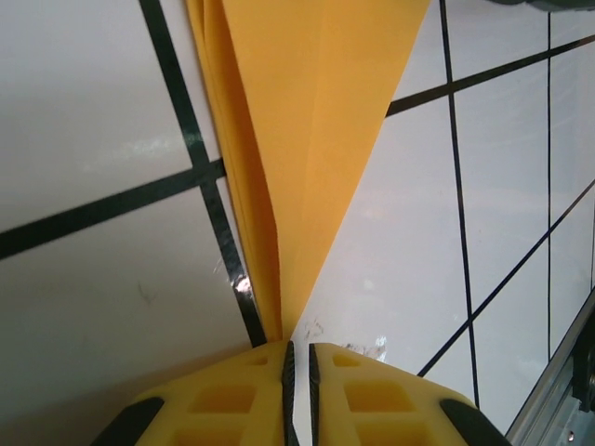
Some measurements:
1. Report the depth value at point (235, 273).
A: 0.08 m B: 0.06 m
A: 0.08 m
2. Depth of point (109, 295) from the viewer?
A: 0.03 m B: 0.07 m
B: 0.07 m
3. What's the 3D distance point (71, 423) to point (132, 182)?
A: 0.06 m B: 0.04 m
B: 0.04 m
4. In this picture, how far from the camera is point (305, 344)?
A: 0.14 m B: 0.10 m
B: 0.10 m
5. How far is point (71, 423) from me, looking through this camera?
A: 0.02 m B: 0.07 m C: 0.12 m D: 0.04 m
B: 0.07 m
